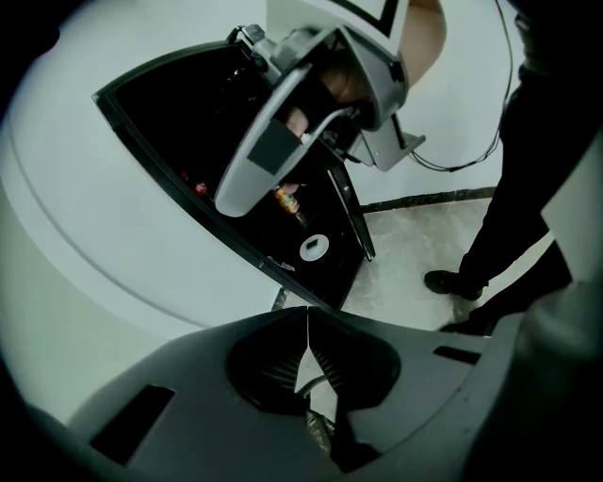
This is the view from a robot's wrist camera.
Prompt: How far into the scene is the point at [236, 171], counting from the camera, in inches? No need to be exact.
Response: Approximately 3 in.

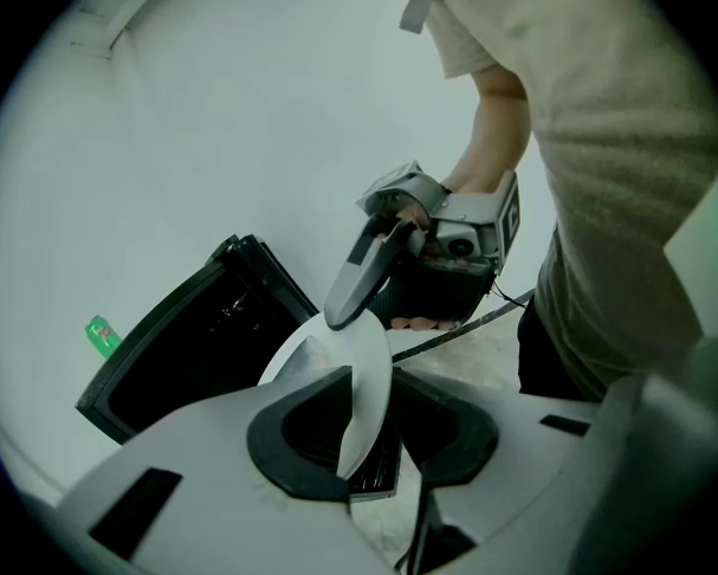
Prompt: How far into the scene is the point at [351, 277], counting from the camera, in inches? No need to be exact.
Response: Approximately 5 in.

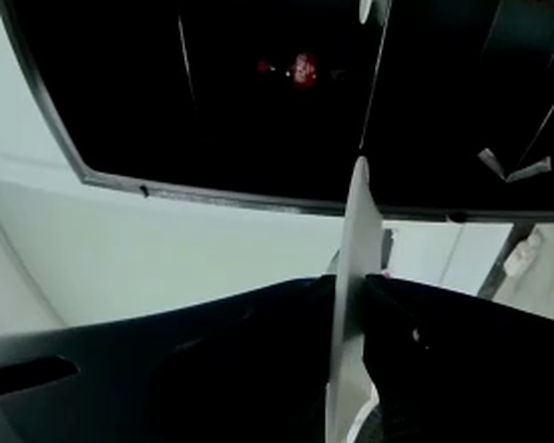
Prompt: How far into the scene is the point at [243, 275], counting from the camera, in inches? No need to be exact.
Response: Approximately 52 in.

